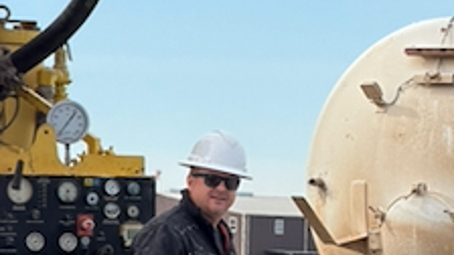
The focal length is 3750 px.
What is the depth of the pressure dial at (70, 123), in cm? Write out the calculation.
Edges: (67, 99), (67, 146)
Physical span: about 17.5 cm
Span in pixels = 146 - 99 = 47 px
Depth = focal length * physical span / span in pixels = 3750 * 17.5 / 47 = 1396.3 cm
